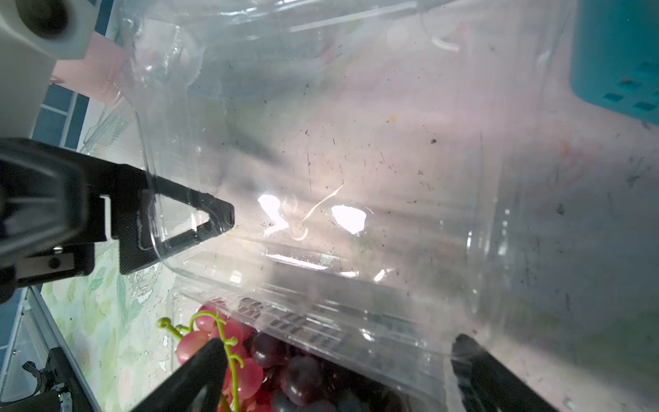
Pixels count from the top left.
greater camera distance (the surface at (541, 310), the surface at (499, 387)) = The surface at (541, 310).
farther object (the surface at (343, 77) | the surface at (441, 25)) = The surface at (343, 77).
the surface at (531, 134) depth (from camera) = 13.0cm.
